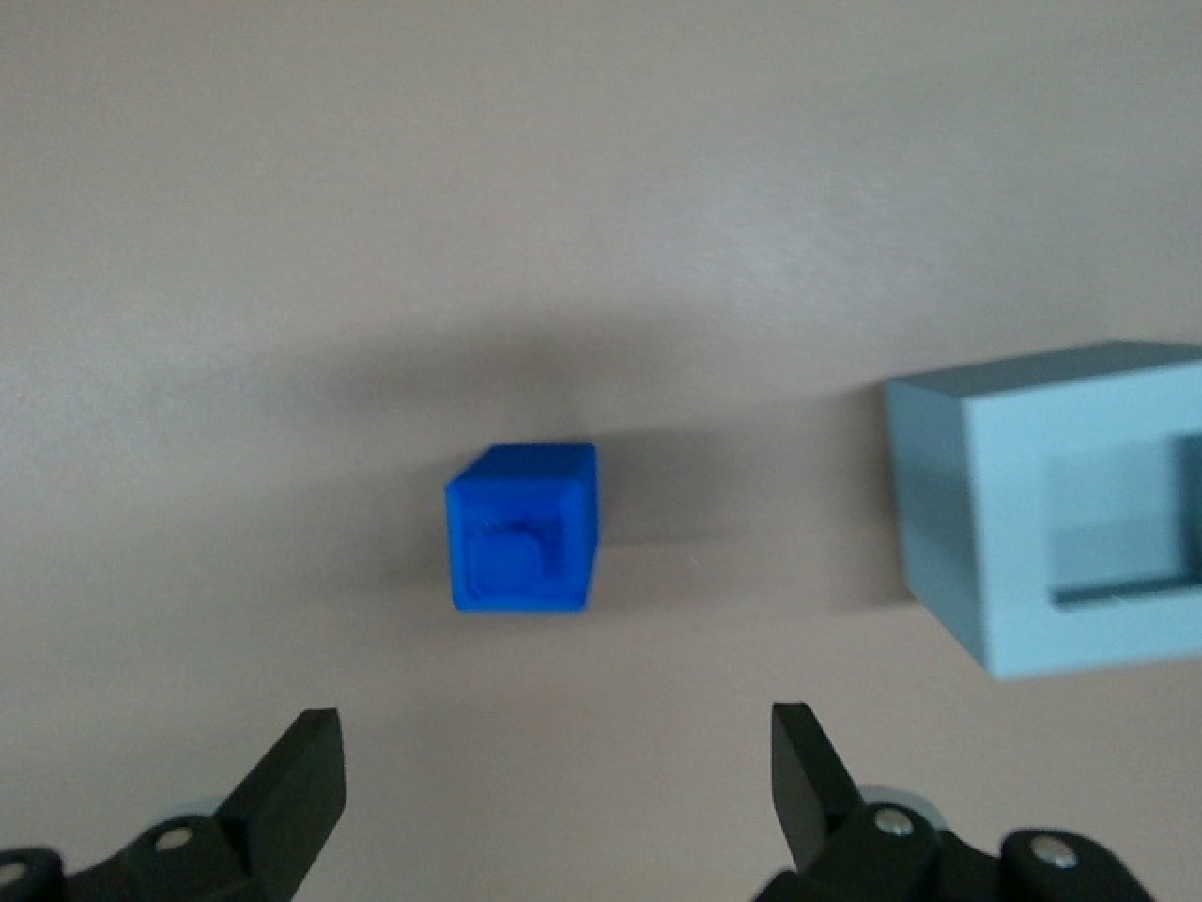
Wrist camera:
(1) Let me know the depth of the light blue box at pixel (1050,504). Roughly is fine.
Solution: Its depth is about 229 millimetres.
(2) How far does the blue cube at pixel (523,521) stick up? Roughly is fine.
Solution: Its top is 75 millimetres up.
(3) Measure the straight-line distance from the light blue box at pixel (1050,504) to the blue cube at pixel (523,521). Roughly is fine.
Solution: Straight line: 170 millimetres.
